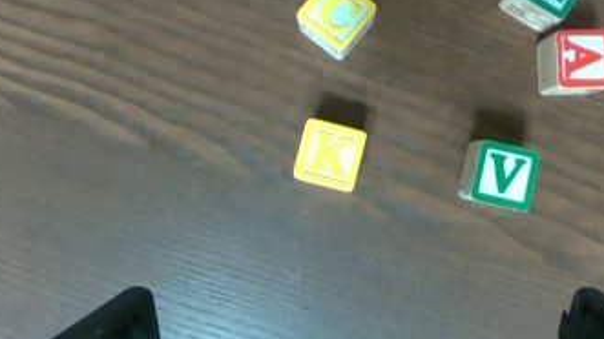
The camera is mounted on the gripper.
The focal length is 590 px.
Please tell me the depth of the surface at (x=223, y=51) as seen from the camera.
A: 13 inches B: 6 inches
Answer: A: 13 inches
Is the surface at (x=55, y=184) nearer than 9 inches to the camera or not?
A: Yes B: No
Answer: B: No
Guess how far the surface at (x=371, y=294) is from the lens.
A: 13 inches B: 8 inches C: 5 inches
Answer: A: 13 inches
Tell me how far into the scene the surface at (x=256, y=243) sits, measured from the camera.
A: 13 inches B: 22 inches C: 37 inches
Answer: A: 13 inches
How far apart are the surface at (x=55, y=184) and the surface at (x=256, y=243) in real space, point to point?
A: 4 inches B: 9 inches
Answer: A: 4 inches
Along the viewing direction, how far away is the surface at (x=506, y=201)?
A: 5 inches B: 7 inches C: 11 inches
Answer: C: 11 inches
